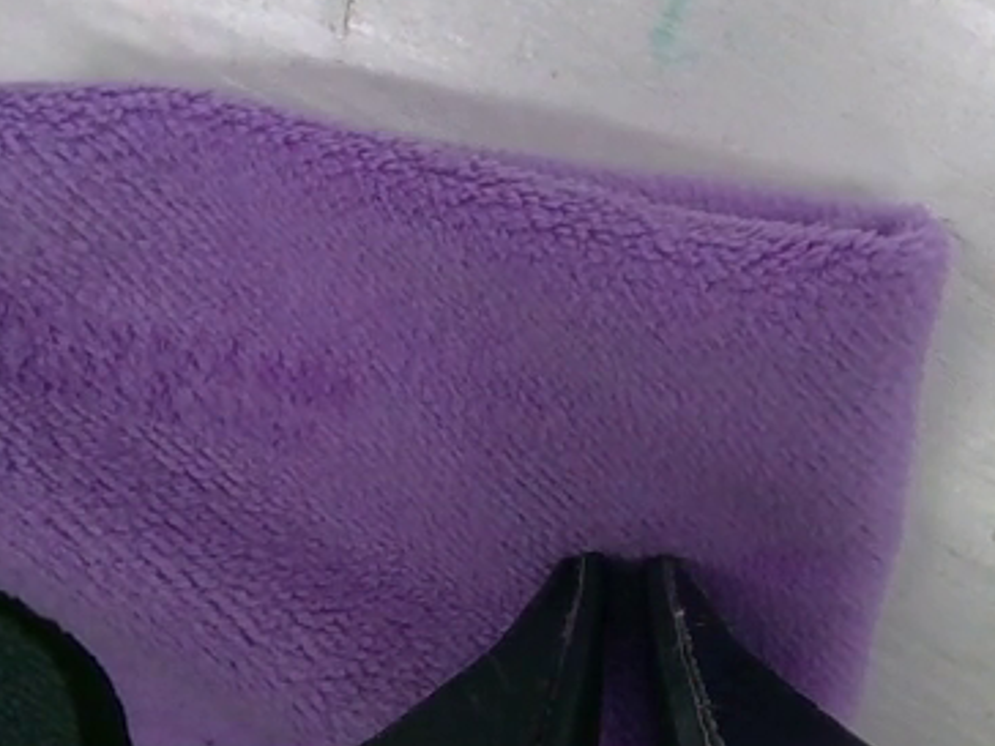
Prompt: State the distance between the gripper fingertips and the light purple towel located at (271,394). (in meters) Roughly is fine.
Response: 0.05 meters

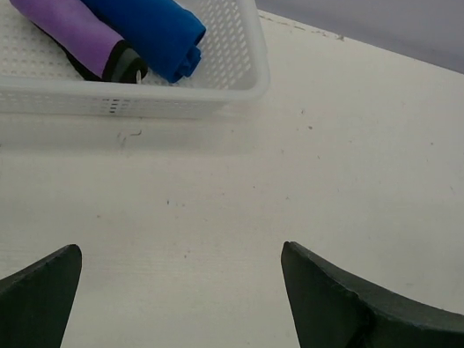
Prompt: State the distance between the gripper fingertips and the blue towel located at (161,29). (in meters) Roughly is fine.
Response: 0.32 meters

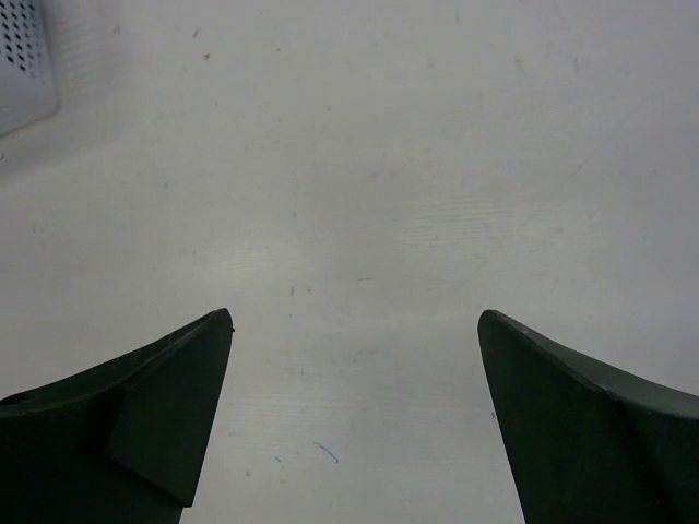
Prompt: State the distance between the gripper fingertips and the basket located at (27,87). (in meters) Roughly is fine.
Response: 0.43 meters

